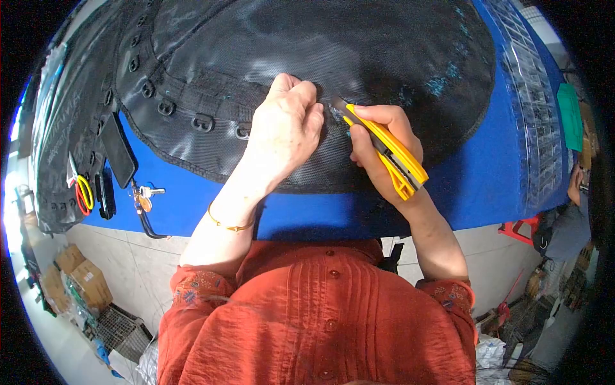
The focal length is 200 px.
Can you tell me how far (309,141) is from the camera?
205mm

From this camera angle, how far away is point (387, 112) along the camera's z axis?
0.563 feet

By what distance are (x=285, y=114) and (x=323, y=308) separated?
0.20 metres

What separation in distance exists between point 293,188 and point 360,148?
116 millimetres

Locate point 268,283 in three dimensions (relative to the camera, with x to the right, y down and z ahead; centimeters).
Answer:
(-4.1, 9.1, 20.0)

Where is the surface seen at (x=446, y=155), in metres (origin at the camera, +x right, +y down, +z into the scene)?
(0.229, -0.073, 0.252)

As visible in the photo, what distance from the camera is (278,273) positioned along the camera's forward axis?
216mm

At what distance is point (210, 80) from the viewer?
22.5cm

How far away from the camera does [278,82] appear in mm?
200

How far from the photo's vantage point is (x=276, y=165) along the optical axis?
195 mm

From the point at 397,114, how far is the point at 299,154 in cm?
11.0

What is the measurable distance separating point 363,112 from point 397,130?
0.139ft

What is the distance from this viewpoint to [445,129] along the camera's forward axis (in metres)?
0.24

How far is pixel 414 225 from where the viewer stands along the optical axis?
0.812 ft

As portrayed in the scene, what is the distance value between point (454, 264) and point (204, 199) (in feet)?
1.40

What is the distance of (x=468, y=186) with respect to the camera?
259mm

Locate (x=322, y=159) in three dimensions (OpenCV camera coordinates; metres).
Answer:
(0.025, -0.058, 0.271)

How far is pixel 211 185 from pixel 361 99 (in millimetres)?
252
